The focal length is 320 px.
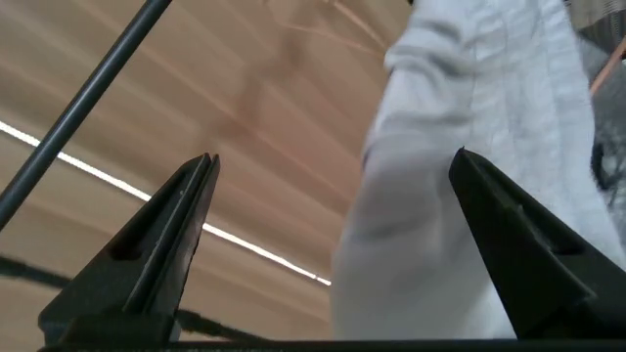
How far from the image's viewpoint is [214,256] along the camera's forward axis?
2.727ft

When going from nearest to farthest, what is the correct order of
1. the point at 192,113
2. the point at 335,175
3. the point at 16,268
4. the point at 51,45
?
the point at 16,268
the point at 51,45
the point at 192,113
the point at 335,175

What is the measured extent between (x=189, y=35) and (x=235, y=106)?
0.580 feet

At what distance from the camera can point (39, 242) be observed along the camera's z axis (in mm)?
631

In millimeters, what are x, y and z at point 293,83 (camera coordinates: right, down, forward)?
(-41, -238, 838)

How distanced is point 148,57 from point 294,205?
50.9cm

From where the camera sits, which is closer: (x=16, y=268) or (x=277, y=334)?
(x=16, y=268)

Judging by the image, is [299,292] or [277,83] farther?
[299,292]

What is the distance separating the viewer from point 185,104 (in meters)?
0.710

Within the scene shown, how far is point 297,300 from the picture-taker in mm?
1025

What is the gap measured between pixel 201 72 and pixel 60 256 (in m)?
0.484

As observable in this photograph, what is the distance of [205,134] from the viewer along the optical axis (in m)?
0.745

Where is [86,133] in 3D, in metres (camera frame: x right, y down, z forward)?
(-0.440, -0.081, 0.628)

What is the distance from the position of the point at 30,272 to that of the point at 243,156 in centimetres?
46.9

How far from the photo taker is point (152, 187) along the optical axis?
2.322 ft

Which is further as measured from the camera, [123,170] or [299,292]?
[299,292]

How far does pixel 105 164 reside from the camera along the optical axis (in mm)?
646

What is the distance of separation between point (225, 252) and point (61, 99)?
0.489m

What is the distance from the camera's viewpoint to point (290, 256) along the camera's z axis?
0.954 m

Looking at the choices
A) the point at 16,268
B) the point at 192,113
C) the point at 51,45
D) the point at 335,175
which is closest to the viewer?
the point at 16,268

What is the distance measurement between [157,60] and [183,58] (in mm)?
51

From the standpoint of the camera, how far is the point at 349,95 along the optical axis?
3.095 feet

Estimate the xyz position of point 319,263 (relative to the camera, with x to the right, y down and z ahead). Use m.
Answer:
(0.031, 0.285, 1.024)
